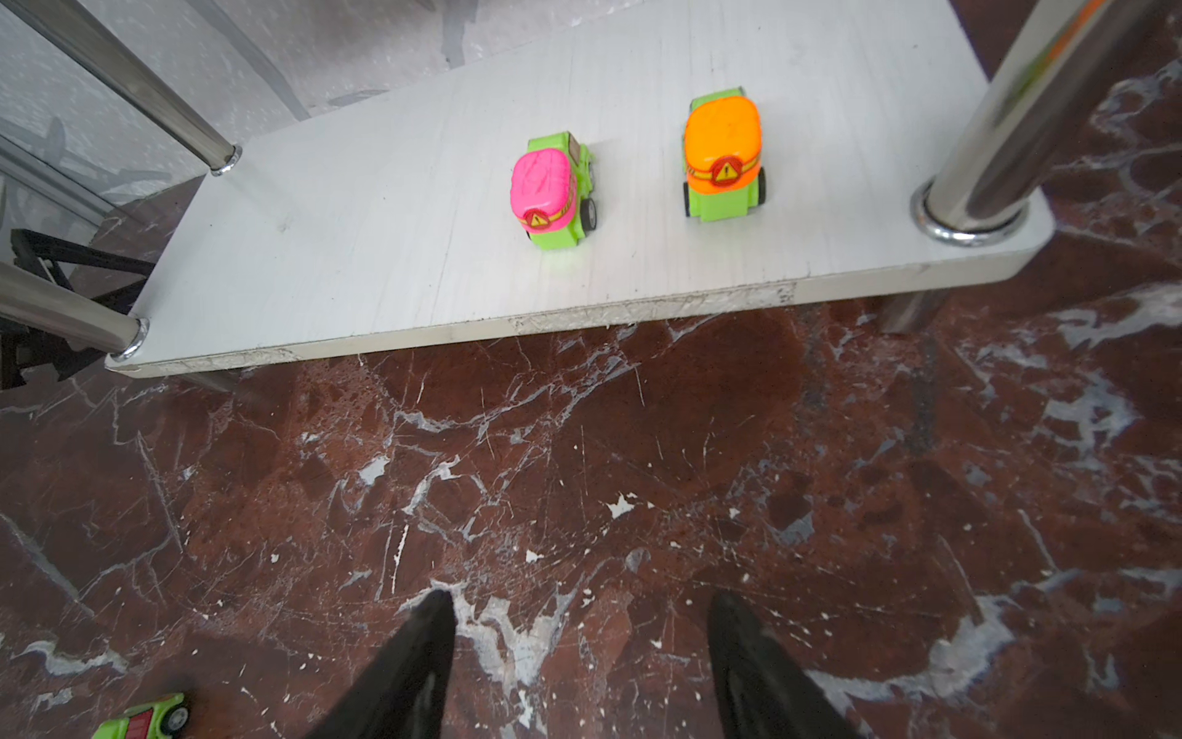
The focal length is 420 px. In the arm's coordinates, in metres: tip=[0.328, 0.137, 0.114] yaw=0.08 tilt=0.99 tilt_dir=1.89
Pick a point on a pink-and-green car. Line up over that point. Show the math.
Pink-and-green car: pixel (551, 201)
Going straight down, the gripper lands at: (650, 607)
Error right in the picture ≈ -0.009 m
Error up in the picture ≈ 0.132 m
Picture right, in the arm's axes = (cos(yaw), sin(yaw)) = (cos(0.08), sin(0.08)) = (0.997, 0.080)
Picture up, in the arm's axes = (-sin(yaw), cos(yaw)) = (-0.080, 0.997)
Move = error right × picture right + error up × picture up = -0.009 × (0.997, 0.080) + 0.132 × (-0.080, 0.997) = (-0.020, 0.131) m
Target = tip + move = (0.328, 0.137) + (-0.020, 0.131) = (0.308, 0.268) m
Length of the move = √((-0.020)² + 0.131²) = 0.133 m
Lined up before moving (within 0.02 m)? 0.133 ≥ 0.02, so no
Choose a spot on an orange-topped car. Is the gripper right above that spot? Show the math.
Orange-topped car: pixel (724, 186)
Going straight down, the gripper lands at: (650, 607)
Error right in the picture ≈ 0.053 m
Error up in the picture ≈ 0.124 m
Picture right, in the arm's axes = (cos(yaw), sin(yaw)) = (cos(0.08), sin(0.08)) = (0.997, 0.080)
Picture up, in the arm's axes = (-sin(yaw), cos(yaw)) = (-0.080, 0.997)
Move = error right × picture right + error up × picture up = 0.053 × (0.997, 0.080) + 0.124 × (-0.080, 0.997) = (0.043, 0.128) m
Target = tip + move = (0.328, 0.137) + (0.043, 0.128) = (0.371, 0.265) m
Length of the move = √(0.043² + 0.128²) = 0.135 m
Lined up (within 0.02 m)? 0.135 ≥ 0.02, so no
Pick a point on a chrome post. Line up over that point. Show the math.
Chrome post: pixel (117, 65)
Going straight down, the gripper lands at: (650, 607)
Error right in the picture ≈ -0.300 m
Error up in the picture ≈ 0.301 m
Picture right, in the arm's axes = (cos(yaw), sin(yaw)) = (cos(0.08), sin(0.08)) = (0.997, 0.080)
Picture up, in the arm's axes = (-sin(yaw), cos(yaw)) = (-0.080, 0.997)
Move = error right × picture right + error up × picture up = -0.300 × (0.997, 0.080) + 0.301 × (-0.080, 0.997) = (-0.323, 0.276) m
Target = tip + move = (0.328, 0.137) + (-0.323, 0.276) = (0.005, 0.413) m
Length of the move = √((-0.323)² + 0.276²) = 0.425 m
Lined up before moving (within 0.02 m)? 0.425 ≥ 0.02, so no
